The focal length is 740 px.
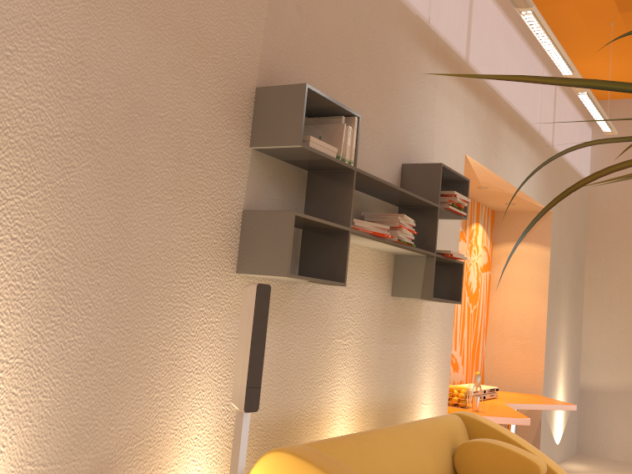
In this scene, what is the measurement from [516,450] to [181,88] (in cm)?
261

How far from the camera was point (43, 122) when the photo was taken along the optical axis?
2.20 m

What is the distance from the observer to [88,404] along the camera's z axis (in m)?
2.39

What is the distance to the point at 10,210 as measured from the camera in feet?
6.94

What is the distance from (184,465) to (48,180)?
1.22 meters

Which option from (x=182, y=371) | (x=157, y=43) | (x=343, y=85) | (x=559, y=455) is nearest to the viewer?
(x=157, y=43)

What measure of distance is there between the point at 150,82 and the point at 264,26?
2.53 ft

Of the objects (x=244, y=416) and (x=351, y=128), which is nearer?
(x=244, y=416)

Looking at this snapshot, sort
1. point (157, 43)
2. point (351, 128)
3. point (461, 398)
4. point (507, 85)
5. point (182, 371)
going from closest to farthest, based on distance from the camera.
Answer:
point (157, 43)
point (182, 371)
point (351, 128)
point (461, 398)
point (507, 85)

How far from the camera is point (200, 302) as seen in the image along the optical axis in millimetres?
2850

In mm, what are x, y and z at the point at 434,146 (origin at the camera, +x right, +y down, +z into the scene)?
(778, -593, 4828)

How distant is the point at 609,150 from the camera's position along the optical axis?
9.08 m

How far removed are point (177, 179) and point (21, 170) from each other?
0.67 m

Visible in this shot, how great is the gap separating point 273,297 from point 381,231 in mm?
654

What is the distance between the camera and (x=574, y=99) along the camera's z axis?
8361 mm

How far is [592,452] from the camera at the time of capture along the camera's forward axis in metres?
8.75

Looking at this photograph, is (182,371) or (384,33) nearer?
(182,371)

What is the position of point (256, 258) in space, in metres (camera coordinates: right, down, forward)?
(-0.24, 0.09, 2.99)

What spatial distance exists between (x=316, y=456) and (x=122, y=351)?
2.77ft

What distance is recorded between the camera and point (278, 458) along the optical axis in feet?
9.26

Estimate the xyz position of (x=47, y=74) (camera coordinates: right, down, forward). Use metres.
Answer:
(-0.81, -0.49, 2.20)

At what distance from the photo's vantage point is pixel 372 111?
13.3 feet

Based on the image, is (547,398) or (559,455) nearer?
(547,398)
